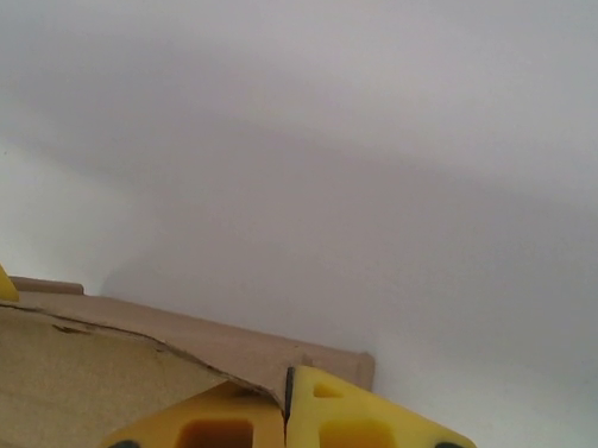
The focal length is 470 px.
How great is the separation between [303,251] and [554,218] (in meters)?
0.111

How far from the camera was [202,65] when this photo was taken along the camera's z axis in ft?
0.927

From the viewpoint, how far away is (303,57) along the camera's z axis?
26.3 centimetres

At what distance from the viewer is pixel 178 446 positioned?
6.5 centimetres

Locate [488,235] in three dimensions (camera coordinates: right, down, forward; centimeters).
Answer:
(8.2, 0.5, 20.4)

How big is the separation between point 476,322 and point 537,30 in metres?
0.147

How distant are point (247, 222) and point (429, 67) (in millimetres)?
123

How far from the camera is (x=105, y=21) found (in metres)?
0.322

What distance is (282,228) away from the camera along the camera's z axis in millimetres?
232

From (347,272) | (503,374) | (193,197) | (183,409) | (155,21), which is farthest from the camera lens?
(155,21)

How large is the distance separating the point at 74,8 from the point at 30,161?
0.125 meters

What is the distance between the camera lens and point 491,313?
194 mm

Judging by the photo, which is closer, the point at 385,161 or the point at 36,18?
the point at 385,161

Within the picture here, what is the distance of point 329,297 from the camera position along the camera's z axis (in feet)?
0.703

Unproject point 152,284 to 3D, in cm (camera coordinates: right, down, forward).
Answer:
(-7.7, 3.2, 24.2)

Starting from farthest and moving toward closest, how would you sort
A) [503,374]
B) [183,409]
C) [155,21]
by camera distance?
[155,21] → [503,374] → [183,409]

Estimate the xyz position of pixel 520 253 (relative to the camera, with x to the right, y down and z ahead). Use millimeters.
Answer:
(94, 13, 198)

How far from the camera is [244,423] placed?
7.1 centimetres

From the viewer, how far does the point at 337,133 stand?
9.49 inches

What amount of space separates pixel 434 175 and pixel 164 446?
7.27 inches

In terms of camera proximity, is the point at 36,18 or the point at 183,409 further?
the point at 36,18

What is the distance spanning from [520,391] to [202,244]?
15.9 centimetres

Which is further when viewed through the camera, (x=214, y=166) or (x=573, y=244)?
(x=214, y=166)
